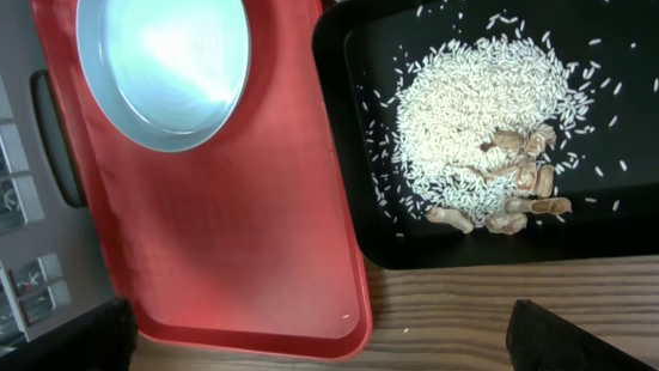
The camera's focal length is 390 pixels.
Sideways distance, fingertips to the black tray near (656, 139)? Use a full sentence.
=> Laterally, the black tray lies away from the gripper tips by 0.20 metres to the right.
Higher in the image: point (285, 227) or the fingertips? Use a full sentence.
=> In the image, point (285, 227) appears higher than the fingertips.
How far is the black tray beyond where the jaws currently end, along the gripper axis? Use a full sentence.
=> Counting only the direction the gripper points, the black tray is ahead of the jaw tips by 0.15 metres.
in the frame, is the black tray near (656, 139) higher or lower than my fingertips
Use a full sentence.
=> In the frame, the black tray near (656, 139) appears higher than the fingertips.
